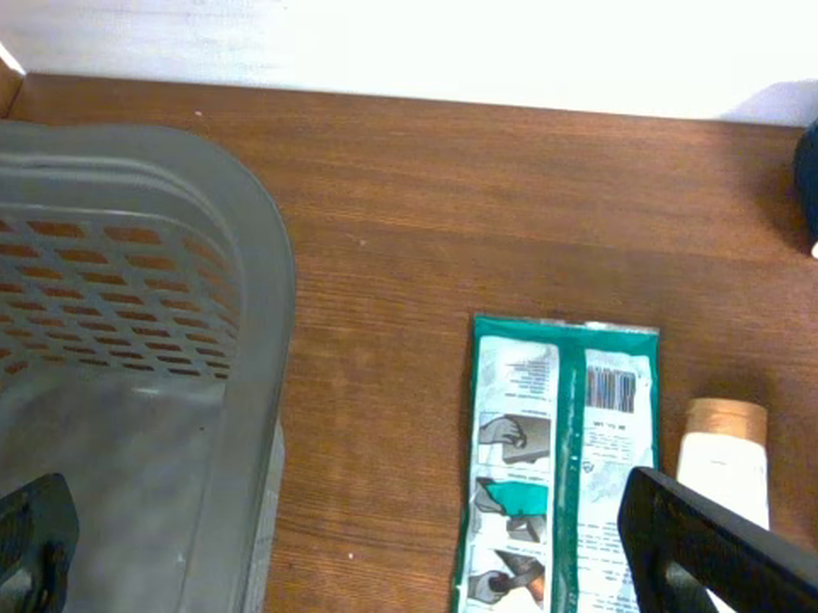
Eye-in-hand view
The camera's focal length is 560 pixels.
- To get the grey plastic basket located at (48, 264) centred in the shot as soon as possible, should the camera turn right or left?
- left
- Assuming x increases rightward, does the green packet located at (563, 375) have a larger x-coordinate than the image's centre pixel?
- yes
